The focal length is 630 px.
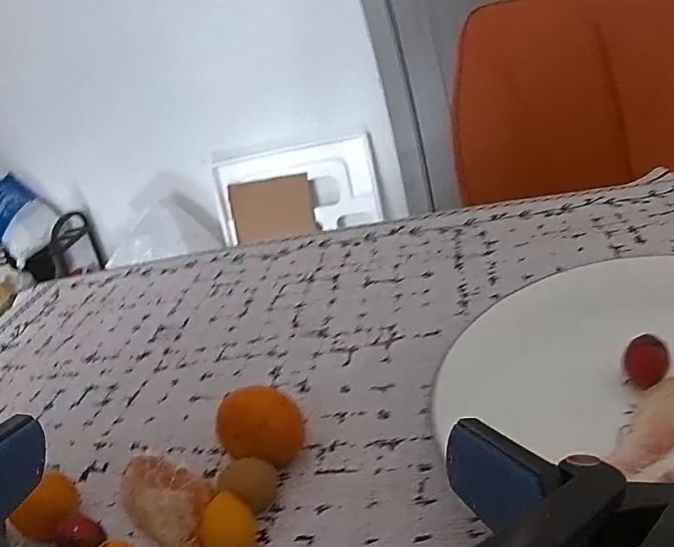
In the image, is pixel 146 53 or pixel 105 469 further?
pixel 146 53

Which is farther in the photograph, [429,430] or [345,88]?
[345,88]

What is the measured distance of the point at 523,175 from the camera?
0.698 meters

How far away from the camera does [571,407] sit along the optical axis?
277mm

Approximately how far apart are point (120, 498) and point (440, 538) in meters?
0.162

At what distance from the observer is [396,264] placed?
18.13 inches

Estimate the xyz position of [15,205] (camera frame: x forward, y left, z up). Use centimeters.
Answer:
(184.9, 103.5, 22.5)

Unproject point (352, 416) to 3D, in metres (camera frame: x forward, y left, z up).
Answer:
(0.319, -0.009, -0.073)

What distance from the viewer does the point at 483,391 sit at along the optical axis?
277 millimetres

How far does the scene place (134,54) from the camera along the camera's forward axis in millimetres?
1727

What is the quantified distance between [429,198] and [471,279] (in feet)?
4.623

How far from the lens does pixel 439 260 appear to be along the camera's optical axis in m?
0.452

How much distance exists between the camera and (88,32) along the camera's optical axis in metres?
1.708

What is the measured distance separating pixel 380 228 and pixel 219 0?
1358 mm

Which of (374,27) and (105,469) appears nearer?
(105,469)

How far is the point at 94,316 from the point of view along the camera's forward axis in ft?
1.663

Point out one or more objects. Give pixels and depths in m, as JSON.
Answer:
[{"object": "peeled segment", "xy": [672, 423], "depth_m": 0.229}, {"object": "patterned tablecloth", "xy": [310, 305], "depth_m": 0.438}, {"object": "small red fruit", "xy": [647, 360], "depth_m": 0.271}, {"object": "white plate", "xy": [563, 330], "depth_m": 0.309}]

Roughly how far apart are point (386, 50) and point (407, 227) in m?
1.242
